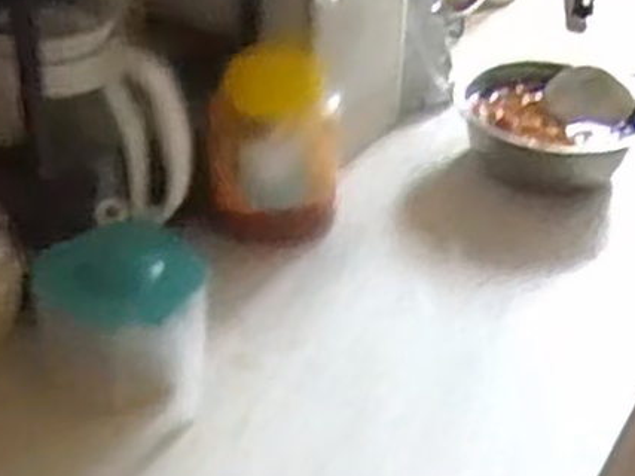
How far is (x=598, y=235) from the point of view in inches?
43.33

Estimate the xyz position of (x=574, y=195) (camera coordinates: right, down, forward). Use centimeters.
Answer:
(25.6, -4.2, 110.3)

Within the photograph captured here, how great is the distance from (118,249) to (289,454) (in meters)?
0.211

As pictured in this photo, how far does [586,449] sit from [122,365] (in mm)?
354

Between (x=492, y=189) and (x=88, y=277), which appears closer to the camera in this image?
(x=88, y=277)

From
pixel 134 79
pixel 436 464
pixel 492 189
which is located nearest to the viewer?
pixel 436 464

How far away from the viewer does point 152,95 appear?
924 mm

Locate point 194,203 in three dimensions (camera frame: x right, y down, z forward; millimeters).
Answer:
(-111, -32, 1055)

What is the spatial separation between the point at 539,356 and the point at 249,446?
0.860ft

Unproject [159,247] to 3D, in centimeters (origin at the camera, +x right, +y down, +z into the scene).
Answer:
(-12.0, 0.7, 89.9)

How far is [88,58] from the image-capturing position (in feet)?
2.903

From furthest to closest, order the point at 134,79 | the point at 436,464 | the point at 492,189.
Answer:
the point at 492,189, the point at 134,79, the point at 436,464

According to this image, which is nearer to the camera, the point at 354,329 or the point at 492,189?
the point at 354,329

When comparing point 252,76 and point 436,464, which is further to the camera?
point 252,76

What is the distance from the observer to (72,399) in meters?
0.865

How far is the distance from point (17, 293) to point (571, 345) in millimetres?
445

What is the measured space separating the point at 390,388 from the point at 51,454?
0.831 feet

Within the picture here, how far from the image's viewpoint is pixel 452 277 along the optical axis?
40.47 inches

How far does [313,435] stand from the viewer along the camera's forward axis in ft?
2.761

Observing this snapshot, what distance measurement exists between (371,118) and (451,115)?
91 mm

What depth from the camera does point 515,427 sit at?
861 millimetres

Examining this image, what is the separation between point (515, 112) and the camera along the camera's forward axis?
116.1cm

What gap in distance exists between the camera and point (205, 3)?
1.055 metres
